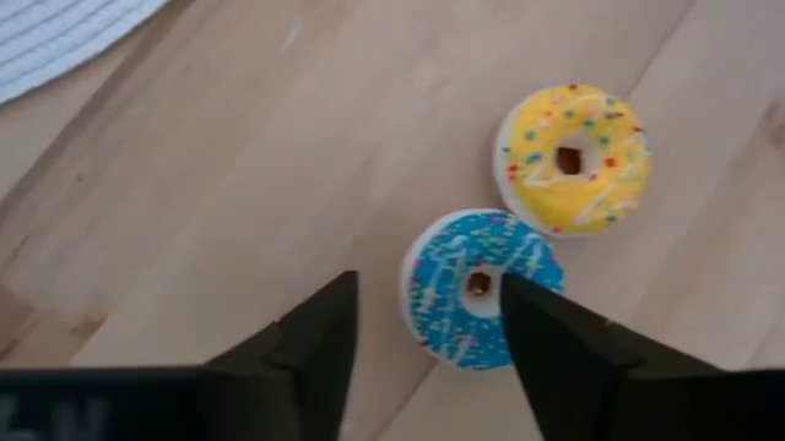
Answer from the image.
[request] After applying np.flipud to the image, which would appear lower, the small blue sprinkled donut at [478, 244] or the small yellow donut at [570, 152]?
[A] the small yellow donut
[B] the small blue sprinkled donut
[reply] [A]
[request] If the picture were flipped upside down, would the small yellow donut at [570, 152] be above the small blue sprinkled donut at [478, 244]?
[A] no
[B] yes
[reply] [A]
